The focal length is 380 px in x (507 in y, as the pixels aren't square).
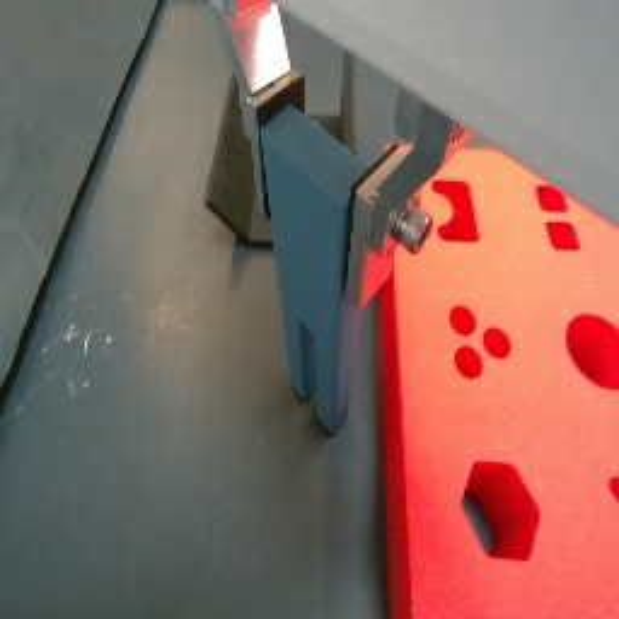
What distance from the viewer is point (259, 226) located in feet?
0.990

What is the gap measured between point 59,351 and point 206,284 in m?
0.108

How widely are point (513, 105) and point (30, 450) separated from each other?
0.939 feet

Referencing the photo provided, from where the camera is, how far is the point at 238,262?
295 millimetres

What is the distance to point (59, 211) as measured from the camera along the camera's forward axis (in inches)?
11.66

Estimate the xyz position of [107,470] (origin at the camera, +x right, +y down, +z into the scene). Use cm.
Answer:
(-12.0, 7.5, 23.1)

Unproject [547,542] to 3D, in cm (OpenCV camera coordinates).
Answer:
(11.1, 7.9, 16.9)

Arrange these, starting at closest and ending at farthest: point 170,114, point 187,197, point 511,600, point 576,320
point 511,600 < point 576,320 < point 187,197 < point 170,114

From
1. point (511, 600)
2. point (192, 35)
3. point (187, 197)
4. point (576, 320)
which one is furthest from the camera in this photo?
point (192, 35)

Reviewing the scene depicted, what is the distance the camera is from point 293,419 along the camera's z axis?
24.4 centimetres

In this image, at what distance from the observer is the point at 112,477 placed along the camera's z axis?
0.230 metres

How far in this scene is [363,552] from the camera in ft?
0.697

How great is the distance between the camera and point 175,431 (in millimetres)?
241

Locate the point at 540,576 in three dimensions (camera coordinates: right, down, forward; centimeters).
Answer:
(10.4, 8.8, 16.3)

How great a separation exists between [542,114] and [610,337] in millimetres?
215

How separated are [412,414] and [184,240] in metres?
0.205

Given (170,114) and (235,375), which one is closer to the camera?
(235,375)

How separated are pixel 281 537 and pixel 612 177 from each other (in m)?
0.205

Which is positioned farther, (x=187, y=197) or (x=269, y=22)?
(x=187, y=197)

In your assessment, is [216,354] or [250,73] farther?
[216,354]

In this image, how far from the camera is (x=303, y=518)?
220mm

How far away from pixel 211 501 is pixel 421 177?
187 millimetres

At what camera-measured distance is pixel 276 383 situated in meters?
0.255
